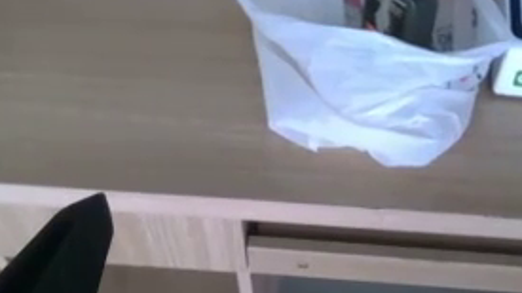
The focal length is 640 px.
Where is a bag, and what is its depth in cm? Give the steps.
Location: (374, 94)
Opposite edges: (253, 24), (505, 24)
Apparent span = 505 - 253 = 252 px
True span ≈ 20.5 cm
Distance = focal length * true span / apparent span = 640 * 20.5 / 252 = 52.1 cm
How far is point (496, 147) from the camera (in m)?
0.545
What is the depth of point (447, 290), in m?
1.238
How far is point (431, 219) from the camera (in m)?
0.509
